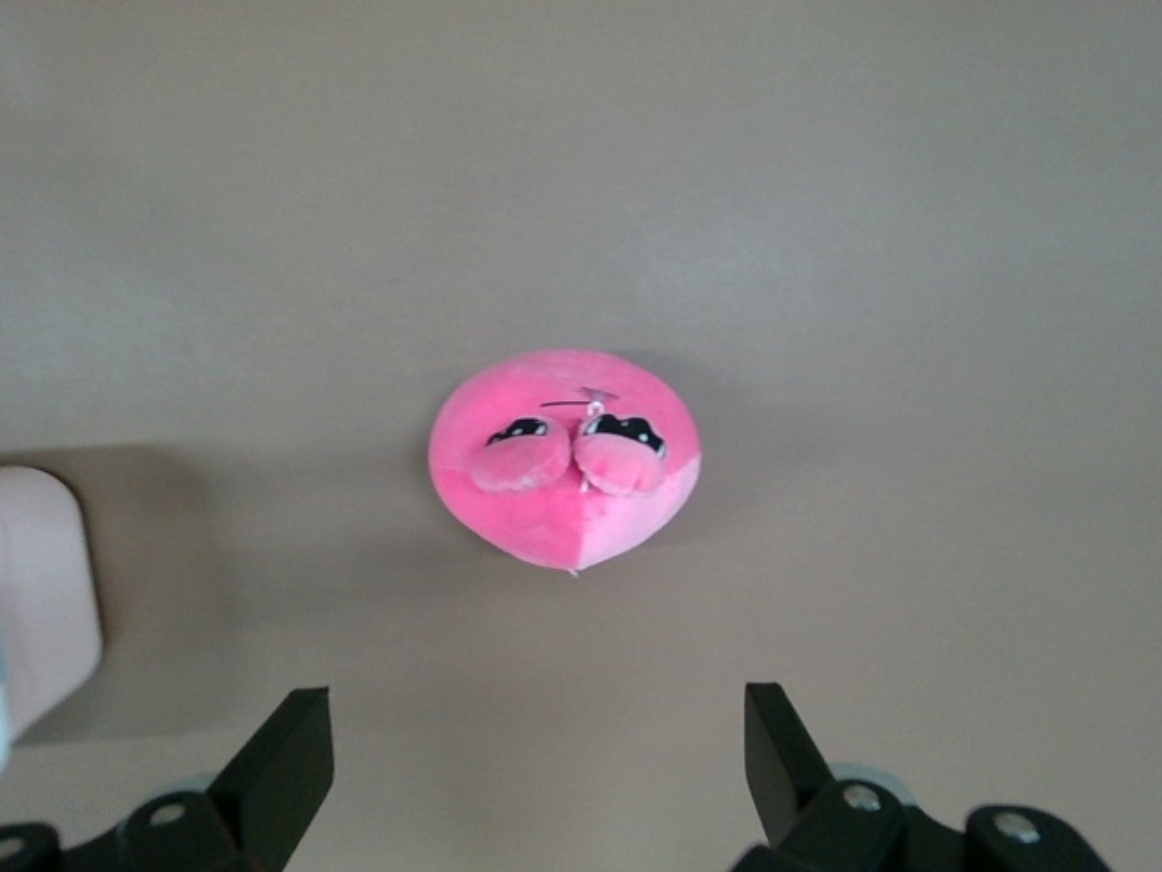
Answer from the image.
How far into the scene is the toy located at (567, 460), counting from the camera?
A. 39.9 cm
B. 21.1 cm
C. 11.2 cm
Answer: A
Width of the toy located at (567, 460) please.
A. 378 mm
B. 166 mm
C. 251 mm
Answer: B
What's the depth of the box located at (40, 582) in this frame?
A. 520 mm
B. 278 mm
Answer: A
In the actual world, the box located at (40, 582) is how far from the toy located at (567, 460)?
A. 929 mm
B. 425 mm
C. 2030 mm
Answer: B
